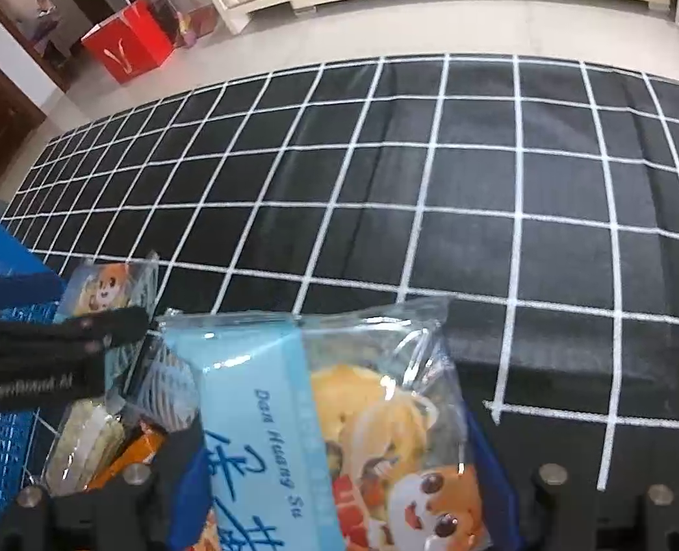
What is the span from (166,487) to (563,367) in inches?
5.99

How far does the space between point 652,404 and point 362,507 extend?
0.438ft

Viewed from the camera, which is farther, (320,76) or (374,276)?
(320,76)

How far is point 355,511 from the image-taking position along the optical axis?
0.273 feet

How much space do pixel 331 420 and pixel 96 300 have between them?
7.42 inches

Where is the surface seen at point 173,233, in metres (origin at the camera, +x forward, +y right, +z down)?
(0.263, -0.117, -0.030)

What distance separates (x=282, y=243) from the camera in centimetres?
22.5

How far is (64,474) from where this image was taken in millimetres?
179

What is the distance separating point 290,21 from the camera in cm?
134.4

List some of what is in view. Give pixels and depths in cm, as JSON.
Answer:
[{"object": "black white-grid cloth", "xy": [603, 213], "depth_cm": 16.9}]

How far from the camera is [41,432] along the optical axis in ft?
0.741

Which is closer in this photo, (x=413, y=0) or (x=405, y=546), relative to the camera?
(x=405, y=546)

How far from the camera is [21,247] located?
0.722ft

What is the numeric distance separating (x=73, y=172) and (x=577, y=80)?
515 mm

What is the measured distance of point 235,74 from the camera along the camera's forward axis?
1.266m

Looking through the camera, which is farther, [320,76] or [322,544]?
[320,76]

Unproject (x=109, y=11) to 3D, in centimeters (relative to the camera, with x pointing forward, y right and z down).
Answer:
(249.2, -202.5, -236.1)

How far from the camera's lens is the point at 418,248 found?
19.5cm
